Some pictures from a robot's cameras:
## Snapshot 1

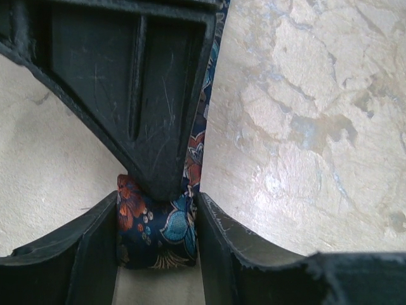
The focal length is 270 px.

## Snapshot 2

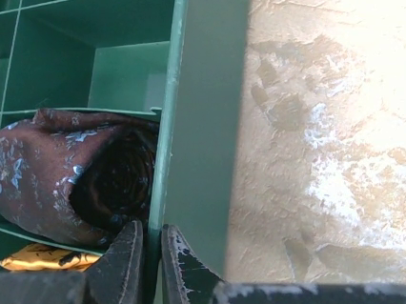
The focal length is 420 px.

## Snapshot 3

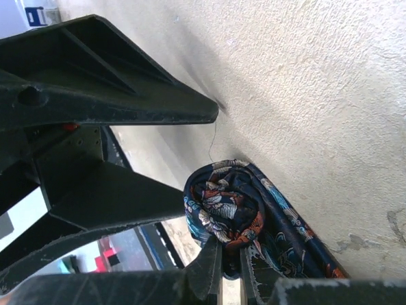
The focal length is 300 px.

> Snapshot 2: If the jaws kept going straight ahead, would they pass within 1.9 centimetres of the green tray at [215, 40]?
no
